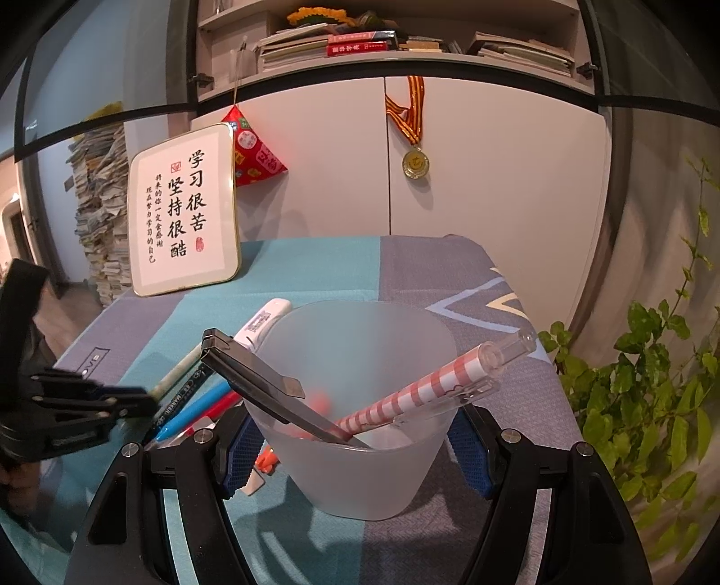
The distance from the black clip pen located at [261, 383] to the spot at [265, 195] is 64.3 cm.
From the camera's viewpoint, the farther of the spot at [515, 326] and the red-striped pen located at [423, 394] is the spot at [515, 326].
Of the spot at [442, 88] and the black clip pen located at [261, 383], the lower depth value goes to the black clip pen located at [261, 383].
